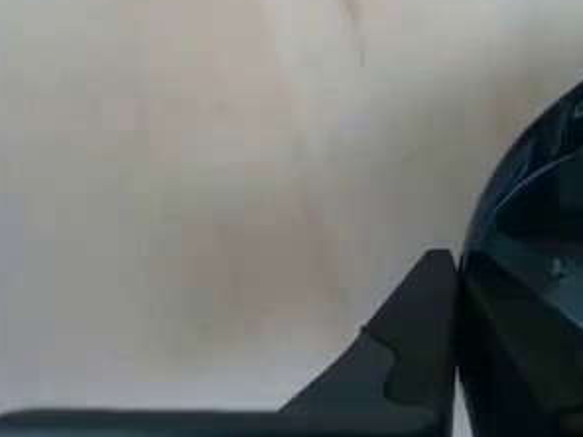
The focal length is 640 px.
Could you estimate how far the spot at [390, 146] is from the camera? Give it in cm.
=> Roughly 12.5 centimeters from the viewpoint.
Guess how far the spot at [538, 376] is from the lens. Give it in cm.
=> The spot at [538, 376] sits about 6.3 centimeters away.
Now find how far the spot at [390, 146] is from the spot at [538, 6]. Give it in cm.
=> My estimate is 4.9 centimeters.
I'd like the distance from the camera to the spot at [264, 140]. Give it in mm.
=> I'd say 117 millimeters.
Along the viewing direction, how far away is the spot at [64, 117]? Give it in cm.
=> 10.6 centimeters from the camera.
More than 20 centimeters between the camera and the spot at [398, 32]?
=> no
